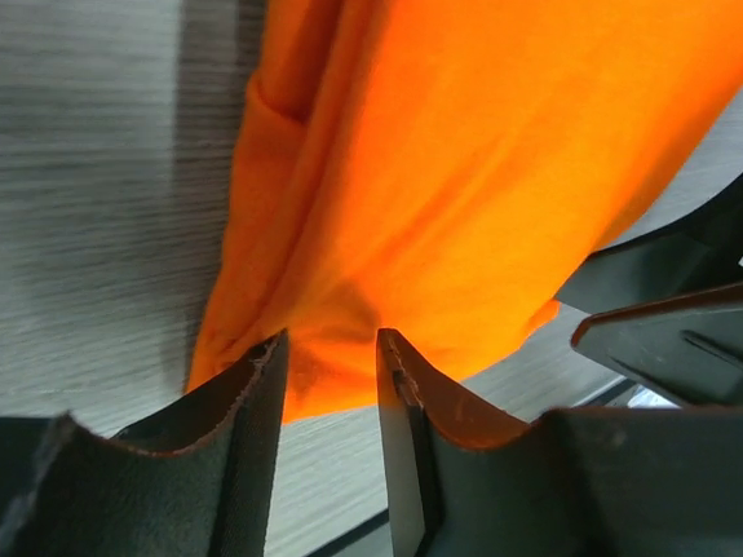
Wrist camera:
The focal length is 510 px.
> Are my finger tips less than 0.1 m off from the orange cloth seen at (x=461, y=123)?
Yes
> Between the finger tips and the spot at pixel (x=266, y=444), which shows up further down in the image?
The spot at pixel (x=266, y=444)
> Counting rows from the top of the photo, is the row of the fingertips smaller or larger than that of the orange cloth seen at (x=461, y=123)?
Larger
